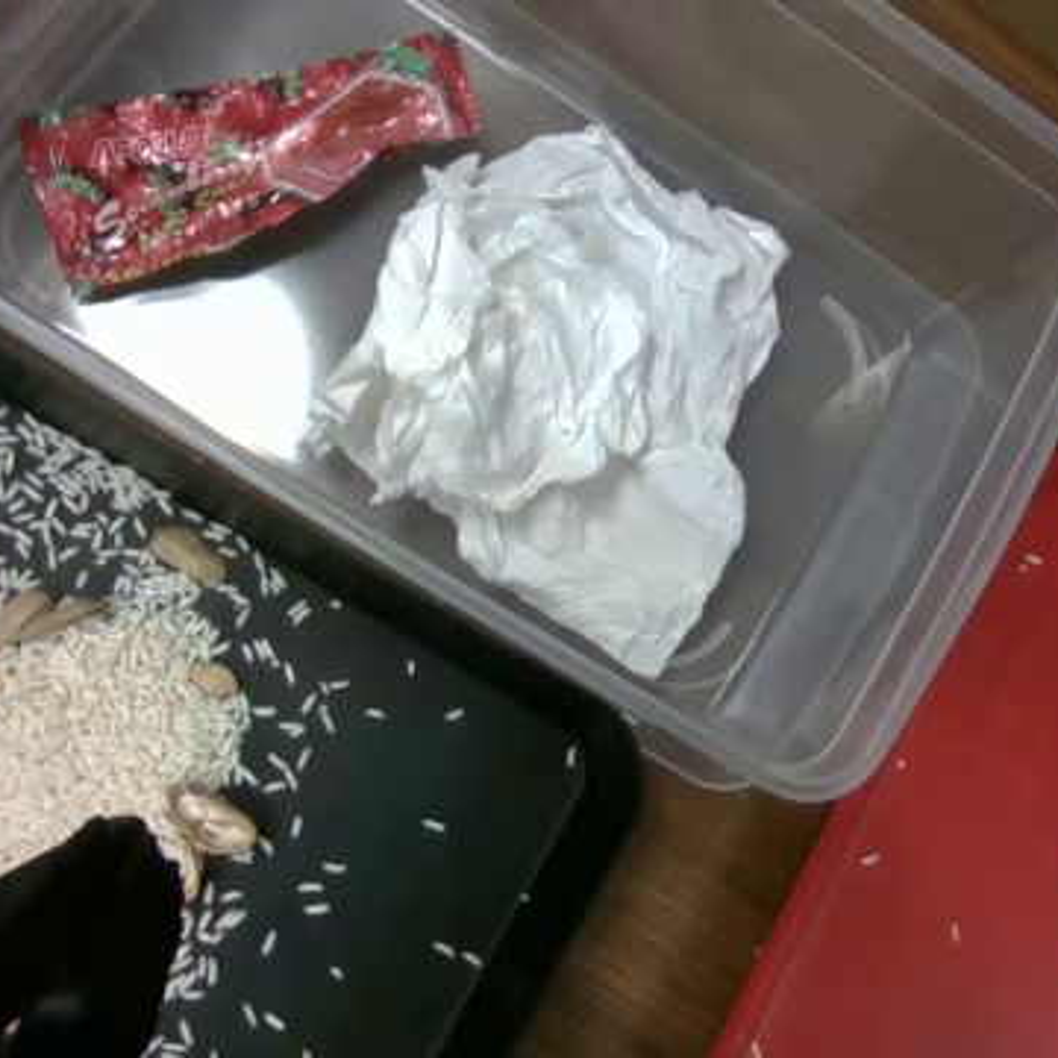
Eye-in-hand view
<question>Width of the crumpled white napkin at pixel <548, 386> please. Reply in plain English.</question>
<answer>The crumpled white napkin at pixel <548, 386>: about 12.1 centimetres.</answer>
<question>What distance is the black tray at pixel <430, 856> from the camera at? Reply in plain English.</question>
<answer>It's about 28.4 centimetres away.</answer>
